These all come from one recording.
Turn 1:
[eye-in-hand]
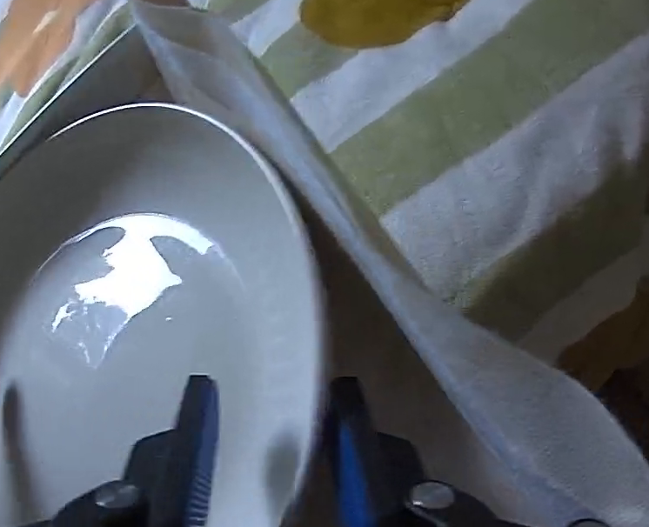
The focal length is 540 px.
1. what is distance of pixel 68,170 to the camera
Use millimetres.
181
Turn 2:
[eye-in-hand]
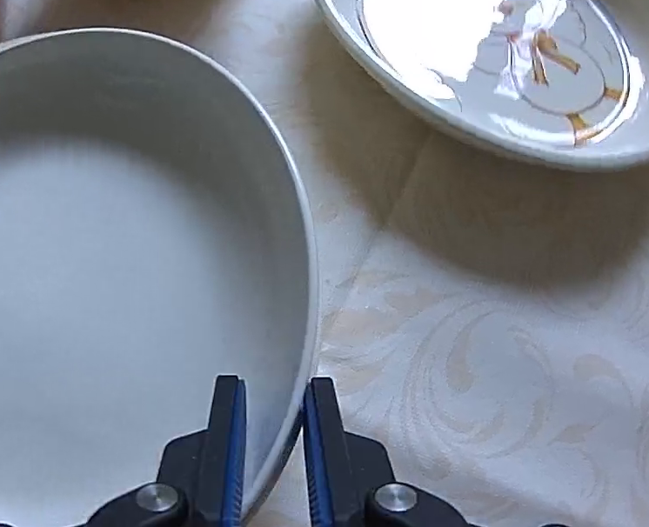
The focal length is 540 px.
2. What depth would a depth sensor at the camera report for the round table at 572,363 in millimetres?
165
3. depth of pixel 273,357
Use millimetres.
134
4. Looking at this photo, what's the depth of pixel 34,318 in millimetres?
143
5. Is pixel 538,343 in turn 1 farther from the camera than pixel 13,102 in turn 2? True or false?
True
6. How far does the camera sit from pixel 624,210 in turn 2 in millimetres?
186
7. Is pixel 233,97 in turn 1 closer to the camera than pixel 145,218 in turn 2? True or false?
True
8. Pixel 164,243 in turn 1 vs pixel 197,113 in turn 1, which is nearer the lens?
pixel 197,113 in turn 1
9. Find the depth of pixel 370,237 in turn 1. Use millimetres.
110
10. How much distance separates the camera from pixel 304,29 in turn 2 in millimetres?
205
